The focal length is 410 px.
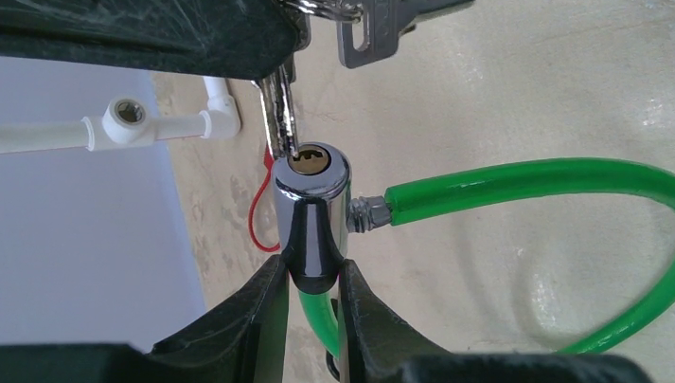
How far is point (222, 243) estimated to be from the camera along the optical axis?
1.952 ft

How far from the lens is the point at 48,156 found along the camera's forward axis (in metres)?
0.596

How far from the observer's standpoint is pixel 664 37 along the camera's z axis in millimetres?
221

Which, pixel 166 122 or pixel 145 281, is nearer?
pixel 166 122

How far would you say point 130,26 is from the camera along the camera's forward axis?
0.241 ft

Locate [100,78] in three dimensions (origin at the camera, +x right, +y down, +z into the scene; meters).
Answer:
(-0.388, -0.185, 0.662)

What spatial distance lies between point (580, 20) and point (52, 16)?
0.898 feet

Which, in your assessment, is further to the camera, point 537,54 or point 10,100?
point 10,100

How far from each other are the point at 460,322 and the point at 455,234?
0.243 feet

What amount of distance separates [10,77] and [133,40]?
0.673 meters

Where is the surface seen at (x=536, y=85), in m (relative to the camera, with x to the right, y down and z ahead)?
(0.131, -0.070, 0.268)

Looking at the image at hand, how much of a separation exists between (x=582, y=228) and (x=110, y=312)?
0.629 meters

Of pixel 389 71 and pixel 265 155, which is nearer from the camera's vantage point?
pixel 389 71

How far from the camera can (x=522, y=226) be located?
0.287 m

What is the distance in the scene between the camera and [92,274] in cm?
60.1

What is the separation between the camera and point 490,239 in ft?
1.002

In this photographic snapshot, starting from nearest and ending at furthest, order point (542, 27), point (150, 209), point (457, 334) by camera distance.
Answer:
point (542, 27) < point (457, 334) < point (150, 209)

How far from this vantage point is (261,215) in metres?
0.514

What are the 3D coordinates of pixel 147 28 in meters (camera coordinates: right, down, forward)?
(-0.035, -0.030, 0.074)

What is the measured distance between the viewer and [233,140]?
53.5 centimetres

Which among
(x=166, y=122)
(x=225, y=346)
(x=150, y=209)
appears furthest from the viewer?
(x=150, y=209)

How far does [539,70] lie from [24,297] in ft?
2.157

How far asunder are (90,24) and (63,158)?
2.142 feet
